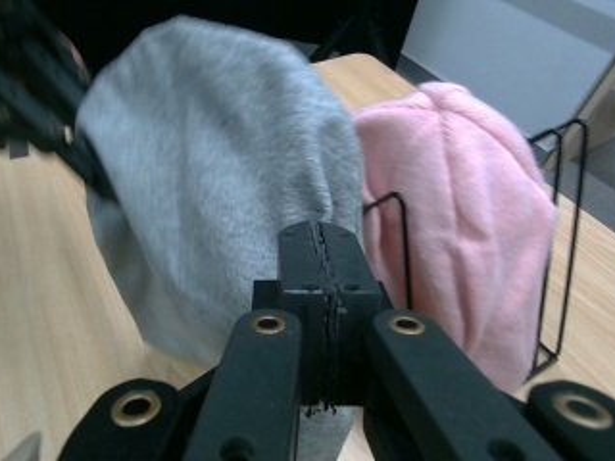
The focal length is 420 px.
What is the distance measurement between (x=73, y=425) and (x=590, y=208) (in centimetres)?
154.8

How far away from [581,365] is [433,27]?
5.079ft

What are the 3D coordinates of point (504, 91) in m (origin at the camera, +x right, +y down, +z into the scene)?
(0.675, -0.481, 1.485)

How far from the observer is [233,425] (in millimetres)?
48

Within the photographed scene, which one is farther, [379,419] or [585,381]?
[585,381]

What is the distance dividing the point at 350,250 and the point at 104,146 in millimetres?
142

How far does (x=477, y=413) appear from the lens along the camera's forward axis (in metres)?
0.05

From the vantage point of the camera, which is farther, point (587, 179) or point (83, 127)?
point (587, 179)

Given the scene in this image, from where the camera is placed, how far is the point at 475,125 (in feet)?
0.69

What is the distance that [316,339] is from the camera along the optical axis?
0.265 feet

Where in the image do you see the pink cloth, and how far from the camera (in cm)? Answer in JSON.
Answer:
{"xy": [456, 210], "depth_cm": 20.8}

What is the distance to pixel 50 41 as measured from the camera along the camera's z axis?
211 millimetres

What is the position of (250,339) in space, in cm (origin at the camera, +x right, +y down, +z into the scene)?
(-0.9, 1.7, 6.5)

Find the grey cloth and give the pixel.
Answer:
(218, 173)

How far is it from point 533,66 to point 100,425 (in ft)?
5.29

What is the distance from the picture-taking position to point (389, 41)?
63.04 inches

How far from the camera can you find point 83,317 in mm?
336

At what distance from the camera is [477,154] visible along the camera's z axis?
0.21 metres

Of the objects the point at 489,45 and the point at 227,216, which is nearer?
the point at 227,216
